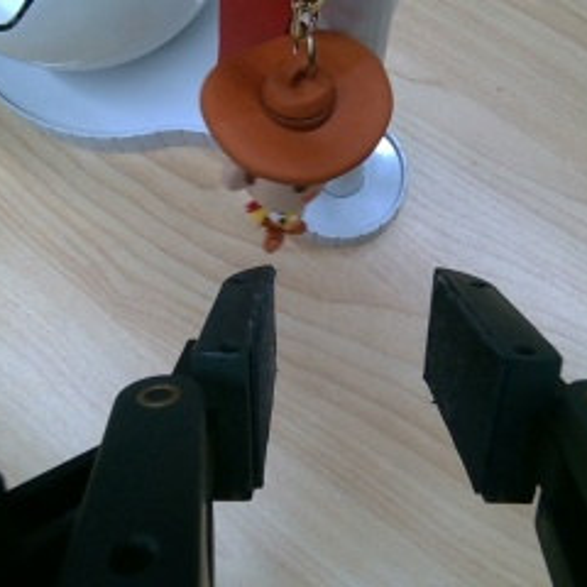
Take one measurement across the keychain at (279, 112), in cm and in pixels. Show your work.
Physical size: about 3.5 cm
Edge pixels: (225, 58), (341, 173)
Apparent size = sqrt((341 - 225)^2 + (173 - 58)^2) = 163 px
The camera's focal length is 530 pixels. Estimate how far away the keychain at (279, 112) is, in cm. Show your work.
Depth = focal length * physical size / apparent size = 530 * 3.5 / 163 = 11.4 cm
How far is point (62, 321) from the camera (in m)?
0.241
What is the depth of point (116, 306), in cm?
24.2
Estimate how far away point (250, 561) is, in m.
0.225
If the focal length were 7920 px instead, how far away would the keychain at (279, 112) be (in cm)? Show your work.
Depth = focal length * physical size / apparent size = 7920 * 3.5 / 163 = 170.1 cm
